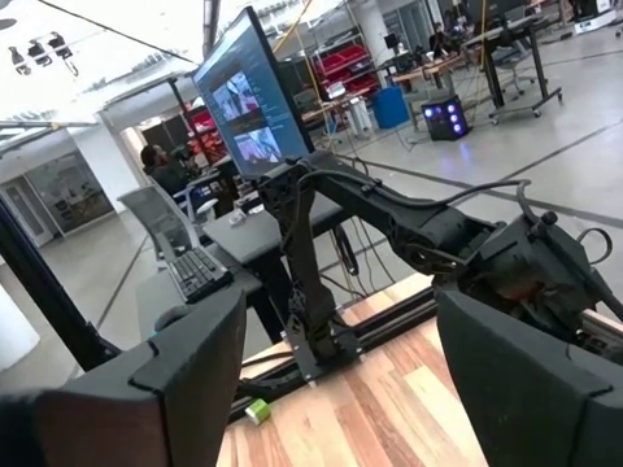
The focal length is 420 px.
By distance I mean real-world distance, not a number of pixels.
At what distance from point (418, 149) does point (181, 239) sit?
331.2cm

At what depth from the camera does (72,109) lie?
16.202 ft

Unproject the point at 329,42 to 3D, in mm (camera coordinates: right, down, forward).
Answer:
(230, -2544, 5604)

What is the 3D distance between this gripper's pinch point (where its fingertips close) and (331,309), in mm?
680

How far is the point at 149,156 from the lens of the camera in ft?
15.079

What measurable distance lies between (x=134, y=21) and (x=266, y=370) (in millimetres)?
4628

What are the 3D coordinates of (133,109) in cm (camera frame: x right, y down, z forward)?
(-221.4, -153.6, 517.3)

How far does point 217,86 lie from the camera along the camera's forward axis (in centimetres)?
135.8

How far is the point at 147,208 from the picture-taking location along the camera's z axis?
3.219 metres

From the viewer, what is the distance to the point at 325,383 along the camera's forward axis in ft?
2.586

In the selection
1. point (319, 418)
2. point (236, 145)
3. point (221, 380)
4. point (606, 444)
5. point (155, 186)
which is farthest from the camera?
point (155, 186)

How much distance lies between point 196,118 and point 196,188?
204.2 centimetres

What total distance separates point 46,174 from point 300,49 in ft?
11.783

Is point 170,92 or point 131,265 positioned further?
point 170,92

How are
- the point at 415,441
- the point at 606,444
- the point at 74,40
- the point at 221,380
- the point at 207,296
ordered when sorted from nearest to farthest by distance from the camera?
the point at 606,444 < the point at 221,380 < the point at 415,441 < the point at 207,296 < the point at 74,40

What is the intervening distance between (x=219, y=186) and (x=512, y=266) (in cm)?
333.9

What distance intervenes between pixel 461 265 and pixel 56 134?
589.2cm

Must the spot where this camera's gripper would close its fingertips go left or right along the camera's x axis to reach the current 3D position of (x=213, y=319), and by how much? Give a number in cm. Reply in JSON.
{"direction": "left", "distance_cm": 2.8}

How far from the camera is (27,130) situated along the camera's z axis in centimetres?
501.1

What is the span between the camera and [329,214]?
50.12 inches

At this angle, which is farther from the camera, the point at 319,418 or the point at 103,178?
the point at 103,178

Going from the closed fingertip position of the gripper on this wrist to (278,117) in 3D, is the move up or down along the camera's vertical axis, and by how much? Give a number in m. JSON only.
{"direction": "up", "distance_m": 0.321}

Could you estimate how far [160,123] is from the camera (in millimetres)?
5295

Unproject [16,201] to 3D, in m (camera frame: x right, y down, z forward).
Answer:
(-3.702, -0.399, 5.173)

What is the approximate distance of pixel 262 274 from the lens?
1189mm

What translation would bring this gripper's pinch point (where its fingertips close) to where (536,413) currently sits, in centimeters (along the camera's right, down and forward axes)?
(2.8, 1.0, -4.0)

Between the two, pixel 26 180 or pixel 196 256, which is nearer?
pixel 196 256
